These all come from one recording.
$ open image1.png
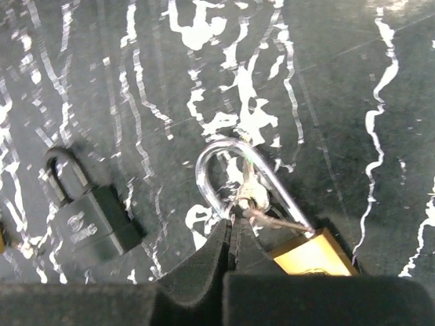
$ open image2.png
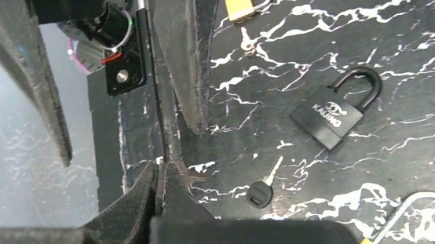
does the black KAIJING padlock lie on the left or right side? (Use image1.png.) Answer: Left.
